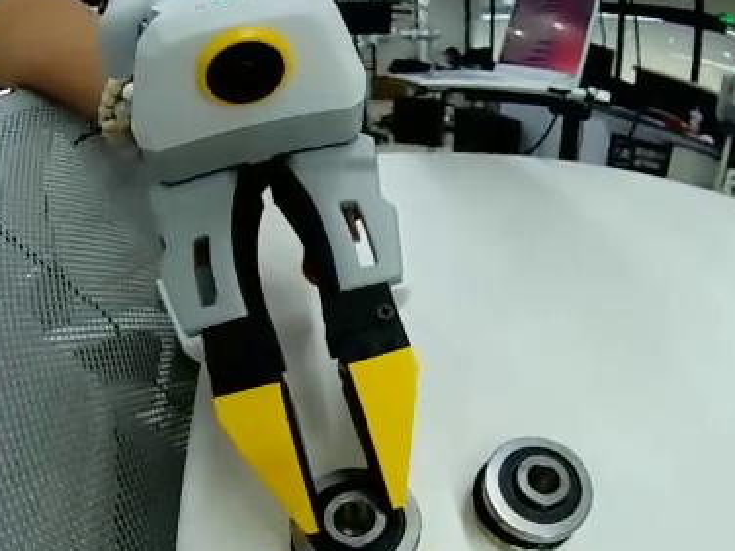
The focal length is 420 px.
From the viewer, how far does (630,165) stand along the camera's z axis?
1.645m

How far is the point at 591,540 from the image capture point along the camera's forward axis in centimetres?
11.4

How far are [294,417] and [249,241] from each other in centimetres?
6.6

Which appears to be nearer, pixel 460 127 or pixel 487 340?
pixel 487 340

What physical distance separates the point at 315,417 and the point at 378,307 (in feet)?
0.232

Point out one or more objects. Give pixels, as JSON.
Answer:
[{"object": "black ring", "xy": [491, 501]}]

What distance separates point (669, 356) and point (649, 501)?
112 millimetres

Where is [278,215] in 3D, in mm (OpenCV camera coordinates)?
(-77, -55, 359)

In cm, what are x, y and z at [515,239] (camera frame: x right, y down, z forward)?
(11.8, -3.3, 32.0)

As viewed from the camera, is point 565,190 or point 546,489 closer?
point 546,489

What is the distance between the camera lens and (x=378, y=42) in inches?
131.22

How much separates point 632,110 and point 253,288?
89.13 inches

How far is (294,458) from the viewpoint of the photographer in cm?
10.7

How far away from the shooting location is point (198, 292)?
0.124m

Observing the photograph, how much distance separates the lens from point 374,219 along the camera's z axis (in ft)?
0.457

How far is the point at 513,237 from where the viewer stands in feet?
1.064

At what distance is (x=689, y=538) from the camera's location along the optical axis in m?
0.106
